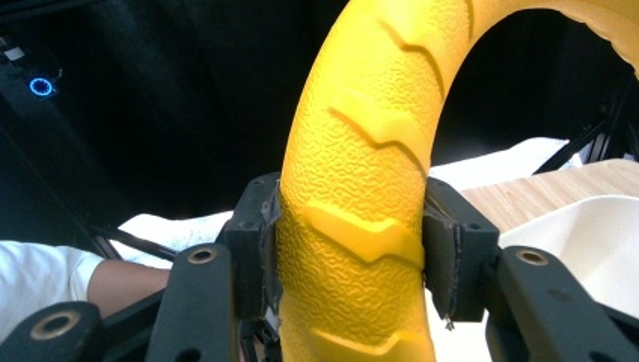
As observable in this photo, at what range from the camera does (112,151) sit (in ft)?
4.119

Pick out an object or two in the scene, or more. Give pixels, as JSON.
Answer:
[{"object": "yellow ring", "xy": [360, 187]}]

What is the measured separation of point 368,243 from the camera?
0.254 feet

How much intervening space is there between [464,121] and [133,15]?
47.67 inches

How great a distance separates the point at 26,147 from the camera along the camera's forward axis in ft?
3.791

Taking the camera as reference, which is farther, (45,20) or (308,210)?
(45,20)

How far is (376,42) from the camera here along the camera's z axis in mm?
78

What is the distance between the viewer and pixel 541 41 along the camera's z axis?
1.112 meters

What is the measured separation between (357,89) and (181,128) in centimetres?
125.6

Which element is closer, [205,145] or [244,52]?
[244,52]

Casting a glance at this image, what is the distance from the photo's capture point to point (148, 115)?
117.4 centimetres

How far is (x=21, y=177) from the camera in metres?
1.172

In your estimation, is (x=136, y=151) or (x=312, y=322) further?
(x=136, y=151)

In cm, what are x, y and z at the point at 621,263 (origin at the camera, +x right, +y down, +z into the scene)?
(25.3, 6.9, 27.2)

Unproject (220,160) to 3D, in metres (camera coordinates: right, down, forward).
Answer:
(-0.389, -0.079, 1.301)

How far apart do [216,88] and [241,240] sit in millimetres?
1164

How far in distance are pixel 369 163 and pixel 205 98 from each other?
1187 millimetres

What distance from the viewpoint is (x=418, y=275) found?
84 millimetres
